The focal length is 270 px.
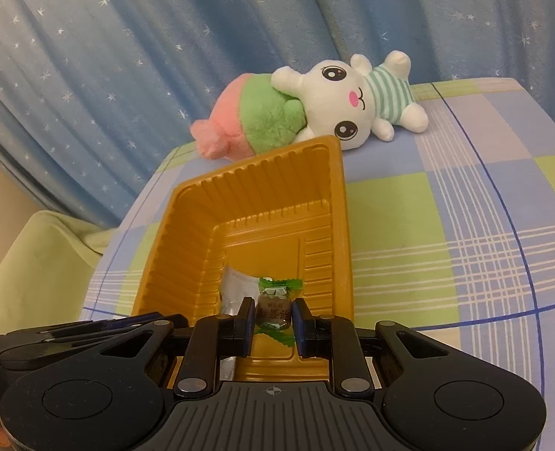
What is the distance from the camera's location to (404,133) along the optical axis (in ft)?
1.09

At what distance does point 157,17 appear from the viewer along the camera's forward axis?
430mm

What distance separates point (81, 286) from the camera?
41.07 inches

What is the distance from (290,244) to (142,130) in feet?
2.13

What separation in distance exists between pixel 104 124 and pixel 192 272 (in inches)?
26.54

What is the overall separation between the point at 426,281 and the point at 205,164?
444mm

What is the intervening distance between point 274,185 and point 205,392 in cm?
27.3

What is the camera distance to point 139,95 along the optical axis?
1.976 feet

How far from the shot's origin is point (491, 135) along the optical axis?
263 mm

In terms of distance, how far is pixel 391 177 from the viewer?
29.7cm

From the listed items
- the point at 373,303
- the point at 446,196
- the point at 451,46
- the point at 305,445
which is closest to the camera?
the point at 305,445

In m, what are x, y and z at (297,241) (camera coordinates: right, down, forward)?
(0.022, 0.016, 0.293)

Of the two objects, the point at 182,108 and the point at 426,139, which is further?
the point at 182,108

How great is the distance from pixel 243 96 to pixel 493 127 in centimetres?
33.8

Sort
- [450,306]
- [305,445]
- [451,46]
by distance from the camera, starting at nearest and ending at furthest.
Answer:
[305,445] < [450,306] < [451,46]

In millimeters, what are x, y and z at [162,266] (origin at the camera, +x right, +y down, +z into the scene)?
(-125, 44, 284)

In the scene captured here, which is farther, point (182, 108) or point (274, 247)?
point (182, 108)

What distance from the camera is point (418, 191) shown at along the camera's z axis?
26.8 centimetres

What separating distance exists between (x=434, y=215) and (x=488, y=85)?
1.041 feet

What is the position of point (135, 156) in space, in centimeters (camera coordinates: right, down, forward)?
(-45.3, -22.7, 79.5)

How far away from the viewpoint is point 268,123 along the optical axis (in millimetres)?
336

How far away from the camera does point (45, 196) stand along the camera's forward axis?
100.3 centimetres
